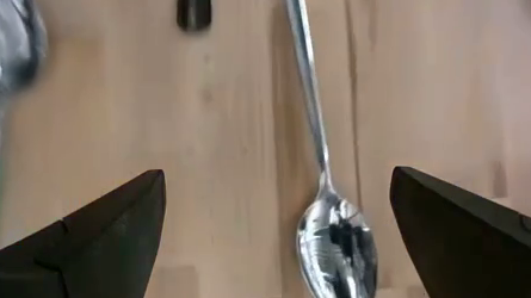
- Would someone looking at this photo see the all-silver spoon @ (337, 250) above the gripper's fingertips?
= no
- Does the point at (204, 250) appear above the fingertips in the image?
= no
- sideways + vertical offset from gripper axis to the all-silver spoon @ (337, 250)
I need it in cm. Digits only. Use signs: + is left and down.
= -3.1, 6.9
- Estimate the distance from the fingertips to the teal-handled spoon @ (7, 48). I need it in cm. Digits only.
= 15.9
